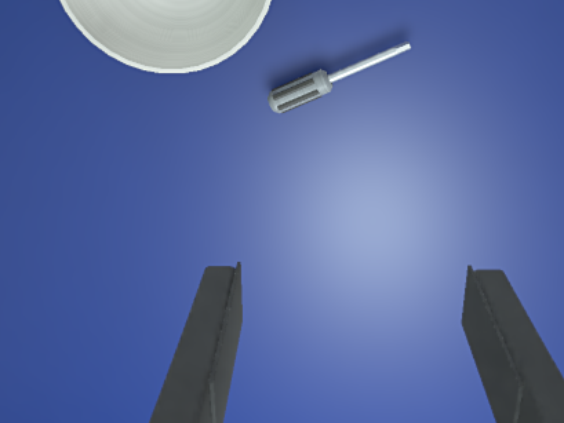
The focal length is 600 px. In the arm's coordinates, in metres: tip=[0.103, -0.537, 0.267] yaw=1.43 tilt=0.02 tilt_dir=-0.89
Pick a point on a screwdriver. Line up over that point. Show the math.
Screwdriver: pixel (321, 81)
Spot straight below the gripper: (336, 26)
Error right in the picture ≈ -0.009 m
Error up in the picture ≈ -0.036 m
Picture right, in the arm's axes = (cos(yaw), sin(yaw)) = (cos(1.43), sin(1.43)) = (0.140, 0.990)
Picture up, in the arm's axes = (-sin(yaw), cos(yaw)) = (-0.990, 0.140)
Move = error right × picture right + error up × picture up = -0.009 × (0.140, 0.990) + (-0.036) × (-0.990, 0.140) = (0.034, -0.014) m
New position = tip + move = (0.103, -0.537) + (0.034, -0.014) = (0.137, -0.551) m
Distance to move = √(0.034² + (-0.014)²) = 0.037 m
Lined up to begin with (within 0.02 m)? 0.037 ≥ 0.02, so no
